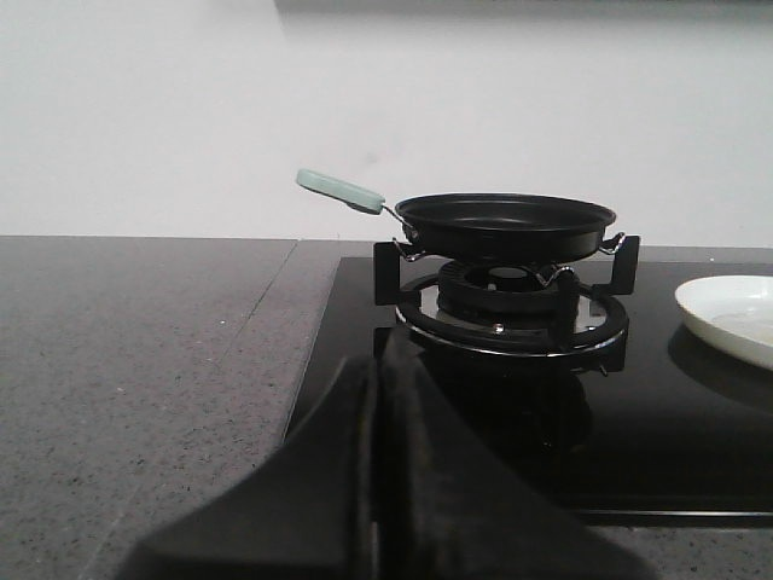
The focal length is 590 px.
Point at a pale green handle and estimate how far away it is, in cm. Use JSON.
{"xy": [364, 199], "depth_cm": 39.6}
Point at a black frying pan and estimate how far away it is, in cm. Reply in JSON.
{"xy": [513, 235], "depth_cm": 37.5}
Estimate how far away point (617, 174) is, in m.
0.724
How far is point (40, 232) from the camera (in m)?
0.740
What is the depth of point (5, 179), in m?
0.721
